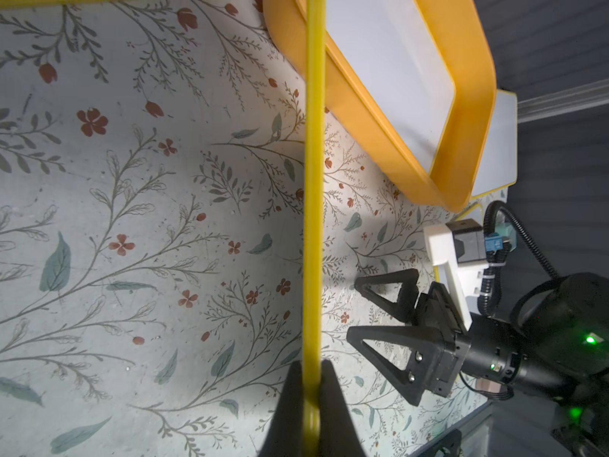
The distance from the camera to the spot at (412, 399) comes out to twenty-two centimetres.
Taking the spot at (148, 68) as the reference, the spot at (432, 103) is farther away by twenty centimetres.
Along the camera's viewing axis, the spot at (152, 228) is twenty centimetres out.
Measured in 3D, the distance from the spot at (148, 68) to the spot at (152, 228) is eleven centimetres.
Of the spot at (435, 359) and the spot at (340, 192), the one with the larger depth is the spot at (340, 192).
Taking depth into account, the spot at (529, 42) and the spot at (432, 103) are thirty-one centimetres apart.
Measured from the camera, the spot at (529, 42) is fifty centimetres away.
